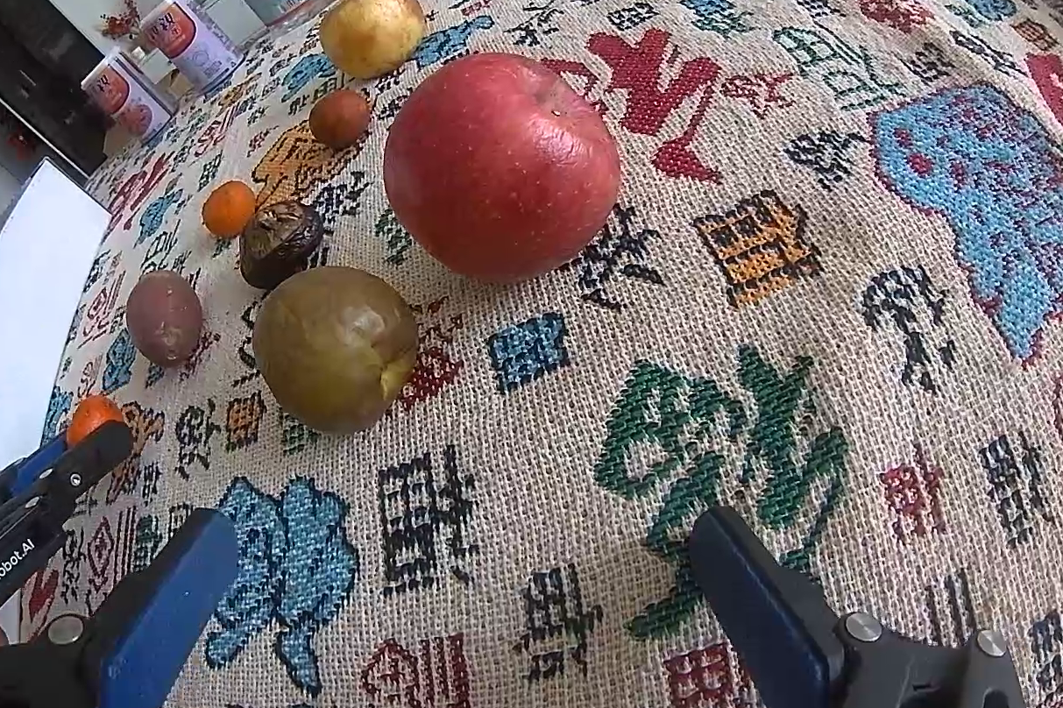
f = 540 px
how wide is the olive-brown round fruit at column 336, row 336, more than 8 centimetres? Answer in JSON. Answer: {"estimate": false}
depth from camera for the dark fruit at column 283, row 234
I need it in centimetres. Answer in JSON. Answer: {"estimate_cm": 21.4}
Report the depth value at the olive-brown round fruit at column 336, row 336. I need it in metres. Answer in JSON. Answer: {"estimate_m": 0.139}
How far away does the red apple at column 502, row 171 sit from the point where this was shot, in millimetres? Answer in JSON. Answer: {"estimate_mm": 124}
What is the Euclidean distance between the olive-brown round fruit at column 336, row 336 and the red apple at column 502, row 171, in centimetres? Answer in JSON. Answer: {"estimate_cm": 6.0}
